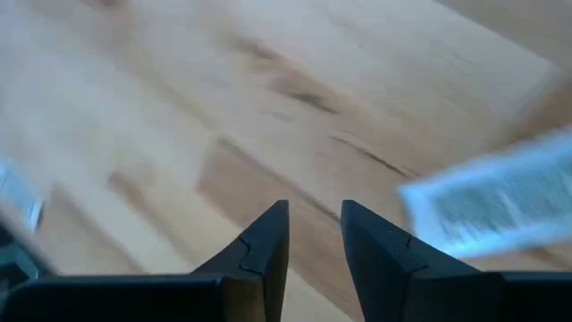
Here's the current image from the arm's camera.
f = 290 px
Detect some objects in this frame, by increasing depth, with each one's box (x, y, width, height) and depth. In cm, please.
white plastic packet: [399, 131, 173, 127], 9.8 cm
light blue plastic packet: [0, 158, 43, 73], 25.6 cm

